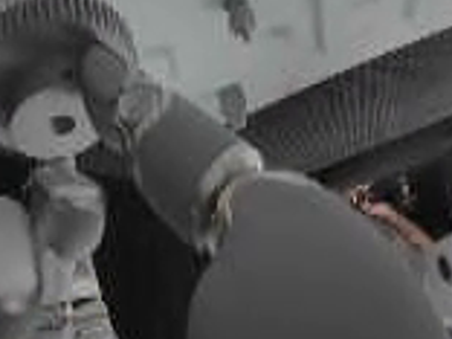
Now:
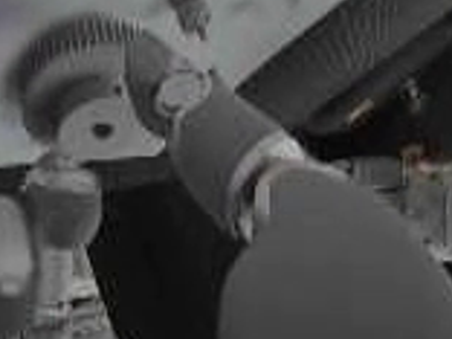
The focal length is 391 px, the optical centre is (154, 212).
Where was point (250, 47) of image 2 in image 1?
[279, 74]
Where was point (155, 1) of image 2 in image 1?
out of view
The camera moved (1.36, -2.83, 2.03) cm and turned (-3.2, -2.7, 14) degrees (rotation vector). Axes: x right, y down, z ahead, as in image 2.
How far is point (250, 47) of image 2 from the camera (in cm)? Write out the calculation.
In image 1: (279, 74)
Lens distortion: too large to triangulate
Depth by eye ≈ 24.6 cm
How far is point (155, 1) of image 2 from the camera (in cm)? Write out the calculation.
In image 1: out of view, so can't triangulate
Depth by eye ≈ 15.0 cm
